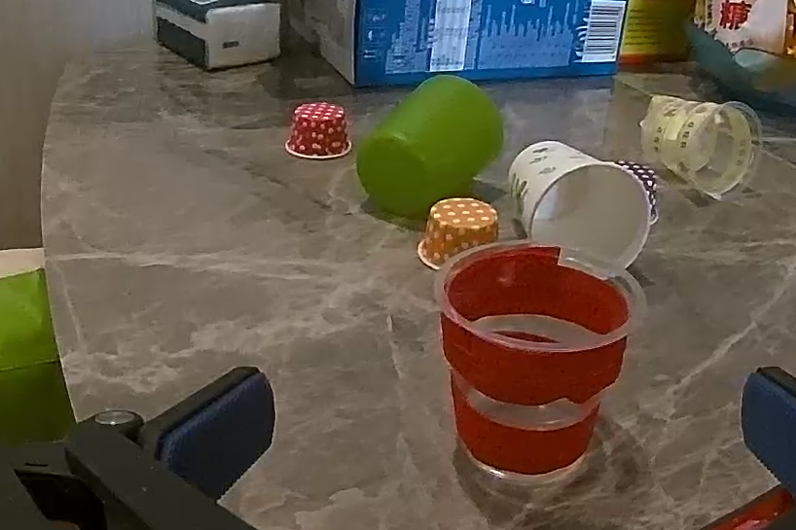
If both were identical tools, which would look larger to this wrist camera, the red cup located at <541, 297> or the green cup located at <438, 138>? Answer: the red cup
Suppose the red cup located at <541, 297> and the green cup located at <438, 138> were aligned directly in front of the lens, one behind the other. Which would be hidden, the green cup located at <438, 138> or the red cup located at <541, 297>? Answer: the green cup
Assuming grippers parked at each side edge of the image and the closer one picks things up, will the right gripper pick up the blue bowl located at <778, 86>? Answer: yes
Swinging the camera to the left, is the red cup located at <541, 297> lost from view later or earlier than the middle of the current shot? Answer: earlier
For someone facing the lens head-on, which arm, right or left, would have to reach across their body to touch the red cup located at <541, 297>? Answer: right
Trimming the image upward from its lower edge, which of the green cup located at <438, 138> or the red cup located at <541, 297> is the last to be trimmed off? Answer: the green cup
